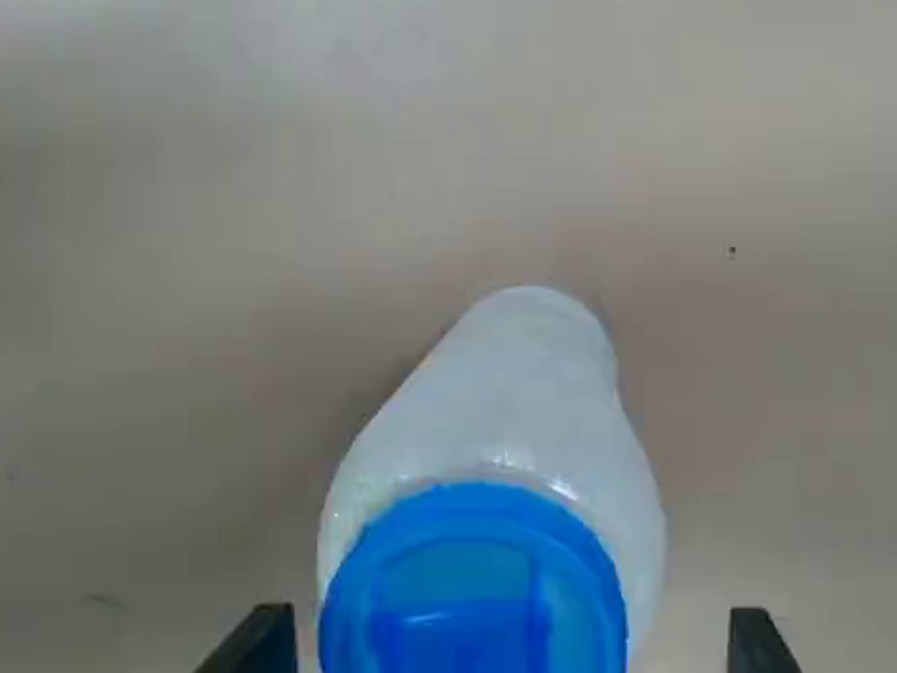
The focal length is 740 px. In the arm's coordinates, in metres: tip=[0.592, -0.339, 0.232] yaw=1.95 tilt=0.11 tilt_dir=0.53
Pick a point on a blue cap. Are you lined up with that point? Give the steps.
Blue cap: pixel (474, 653)
Where the gripper would land: (517, 618)
Gap right in the image ≈ -0.007 m
Gap up in the image ≈ 0.008 m (as if seen from straight overhead; perspective puts the point's pixel below the landing spot)
Image right, in the arm's axes = (cos(yaw), sin(yaw)) = (cos(1.95), sin(1.95)) = (-0.370, 0.929)
Image up, in the arm's axes = (-sin(yaw), cos(yaw)) = (-0.929, -0.370)
Move = gap right × image right + gap up × image up = -0.007 × (-0.370, 0.929) + 0.008 × (-0.929, -0.370) = (-0.005, -0.009) m
Target = tip + move = (0.592, -0.339) + (-0.005, -0.009) = (0.587, -0.348) m
Distance to move = √((-0.005)² + (-0.009)²) = 0.010 m
Lined up (within 0.02 m)? 0.010 < 0.02, so yes
